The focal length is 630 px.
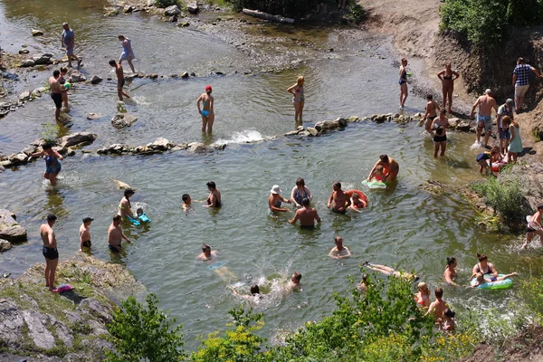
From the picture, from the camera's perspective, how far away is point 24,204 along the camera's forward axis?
59.2 feet

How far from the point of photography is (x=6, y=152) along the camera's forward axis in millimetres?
21328

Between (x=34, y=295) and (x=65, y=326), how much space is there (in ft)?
4.34

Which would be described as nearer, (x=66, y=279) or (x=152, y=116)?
(x=66, y=279)

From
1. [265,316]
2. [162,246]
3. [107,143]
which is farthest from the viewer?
[107,143]

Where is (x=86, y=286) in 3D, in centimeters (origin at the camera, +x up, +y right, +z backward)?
(-232, -407, -1378)

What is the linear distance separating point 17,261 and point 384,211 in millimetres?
9676

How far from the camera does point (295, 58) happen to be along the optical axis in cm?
2939

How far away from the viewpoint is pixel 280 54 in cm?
3000

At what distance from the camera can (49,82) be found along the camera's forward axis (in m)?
25.7

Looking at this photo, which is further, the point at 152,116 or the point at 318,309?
the point at 152,116

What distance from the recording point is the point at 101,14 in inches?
1471

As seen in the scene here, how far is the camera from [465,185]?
18.3 metres

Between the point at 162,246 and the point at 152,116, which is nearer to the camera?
the point at 162,246

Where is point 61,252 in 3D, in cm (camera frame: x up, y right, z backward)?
(-180, -531, -1588)

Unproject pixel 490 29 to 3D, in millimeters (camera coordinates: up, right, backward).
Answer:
(5504, 7969, -22734)

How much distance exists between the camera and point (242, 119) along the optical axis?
23250mm

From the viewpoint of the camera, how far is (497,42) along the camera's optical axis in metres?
22.8

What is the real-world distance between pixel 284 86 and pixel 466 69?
7.30 meters

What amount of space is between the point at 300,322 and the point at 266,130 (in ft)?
33.5

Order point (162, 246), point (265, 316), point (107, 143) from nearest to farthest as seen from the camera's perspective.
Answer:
point (265, 316) < point (162, 246) < point (107, 143)

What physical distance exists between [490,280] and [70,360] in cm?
907

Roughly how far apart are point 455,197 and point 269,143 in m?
6.71
